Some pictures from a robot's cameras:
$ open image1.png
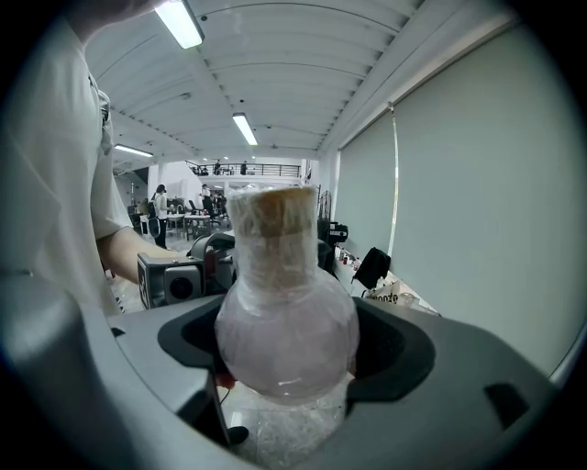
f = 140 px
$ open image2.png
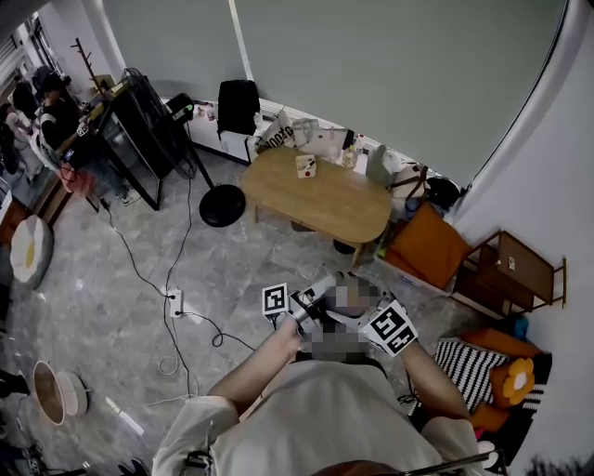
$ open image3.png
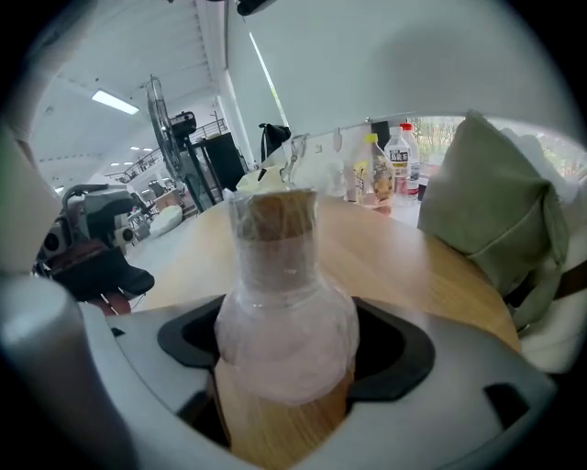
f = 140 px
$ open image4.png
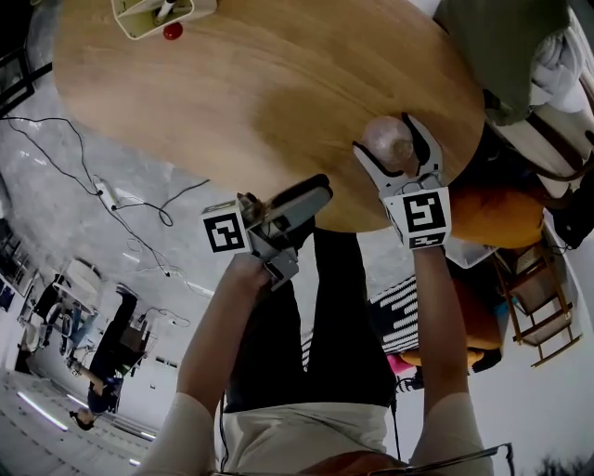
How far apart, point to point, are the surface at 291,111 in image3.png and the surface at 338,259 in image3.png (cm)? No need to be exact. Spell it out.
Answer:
one hundred four centimetres
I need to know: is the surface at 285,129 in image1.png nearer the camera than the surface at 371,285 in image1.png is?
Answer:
no
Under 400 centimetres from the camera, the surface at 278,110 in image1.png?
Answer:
yes
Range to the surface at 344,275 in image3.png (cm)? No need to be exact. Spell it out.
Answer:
sixteen centimetres
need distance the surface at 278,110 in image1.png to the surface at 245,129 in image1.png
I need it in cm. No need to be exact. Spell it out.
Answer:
seventy-two centimetres
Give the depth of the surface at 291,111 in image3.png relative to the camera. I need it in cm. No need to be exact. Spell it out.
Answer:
seventy-seven centimetres
